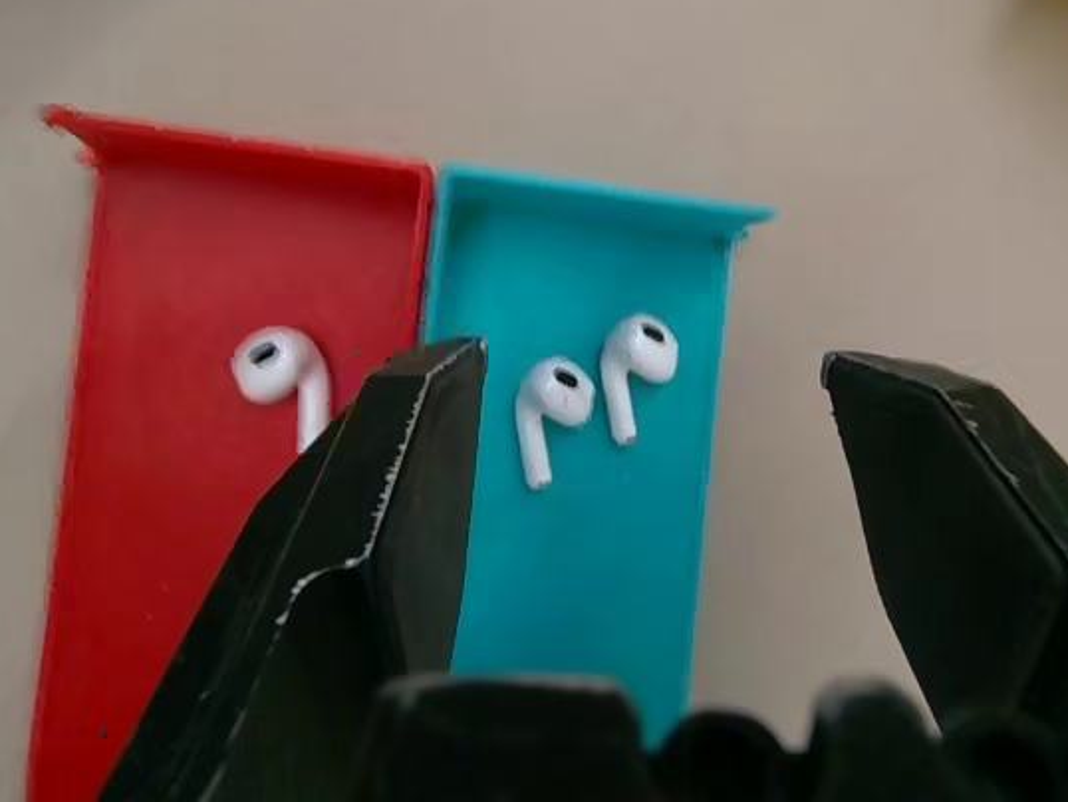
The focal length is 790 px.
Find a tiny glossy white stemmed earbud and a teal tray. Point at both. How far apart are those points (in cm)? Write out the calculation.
Tiny glossy white stemmed earbud: at (278, 364), depth ≈ 16.2 cm
Teal tray: at (521, 280), depth ≈ 18.2 cm
Offset in the image plane ≈ 5.2 cm
Depth offset = 18.2 - 16.2 = 2.0 cm
Straight-line distance = √(offset in the image plane² + depth offset²) = √(5.2² + 2.0²) = 5.6 cm
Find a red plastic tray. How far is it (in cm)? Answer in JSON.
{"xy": [225, 237], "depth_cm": 17.1}
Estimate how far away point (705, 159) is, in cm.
19.6
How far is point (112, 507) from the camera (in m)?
0.168
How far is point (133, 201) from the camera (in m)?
0.168
